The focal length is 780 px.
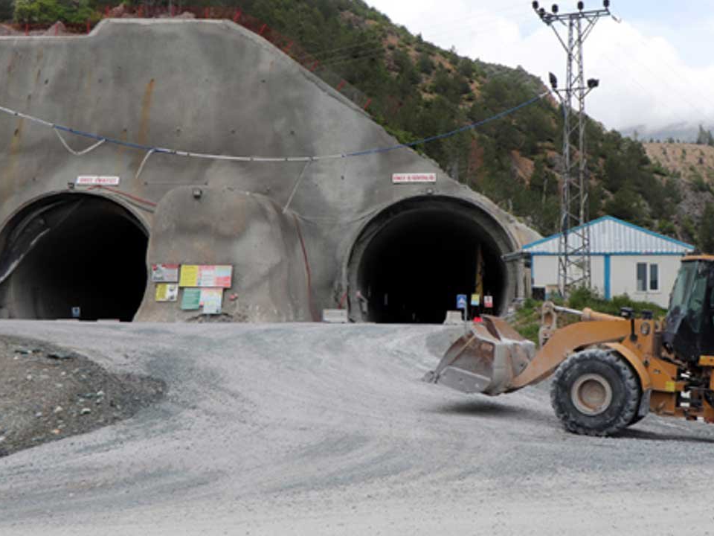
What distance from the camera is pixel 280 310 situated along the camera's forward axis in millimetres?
27245

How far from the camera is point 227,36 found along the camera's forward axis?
32.9m

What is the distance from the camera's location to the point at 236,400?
40.4 ft

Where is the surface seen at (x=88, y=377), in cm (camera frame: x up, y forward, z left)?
(-174, 1256, 430)

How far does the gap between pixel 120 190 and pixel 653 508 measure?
28319mm

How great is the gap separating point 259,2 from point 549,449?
5620 centimetres

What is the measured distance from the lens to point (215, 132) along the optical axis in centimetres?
3237

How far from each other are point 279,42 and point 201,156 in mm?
7168

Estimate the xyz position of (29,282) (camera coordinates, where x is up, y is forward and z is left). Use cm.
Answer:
(-61, 3291, 1371)

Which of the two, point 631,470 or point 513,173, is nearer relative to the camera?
point 631,470

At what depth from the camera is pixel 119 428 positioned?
34.4ft

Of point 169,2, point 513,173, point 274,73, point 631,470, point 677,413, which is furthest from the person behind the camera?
point 513,173

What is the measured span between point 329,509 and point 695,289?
18.6 ft

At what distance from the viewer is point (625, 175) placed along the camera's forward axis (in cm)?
7320

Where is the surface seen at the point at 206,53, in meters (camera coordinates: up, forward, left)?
(8.94, 32.81, 6.30)

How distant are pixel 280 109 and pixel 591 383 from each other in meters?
24.7

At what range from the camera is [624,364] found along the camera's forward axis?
32.3 feet

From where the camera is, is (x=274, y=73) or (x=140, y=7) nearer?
(x=274, y=73)

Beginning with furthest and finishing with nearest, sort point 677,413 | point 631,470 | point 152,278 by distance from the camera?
1. point 152,278
2. point 677,413
3. point 631,470

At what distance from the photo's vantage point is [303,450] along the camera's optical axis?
29.9 feet

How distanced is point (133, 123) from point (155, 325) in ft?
46.9

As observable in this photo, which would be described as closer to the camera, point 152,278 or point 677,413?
point 677,413

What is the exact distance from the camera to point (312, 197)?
32.0 m
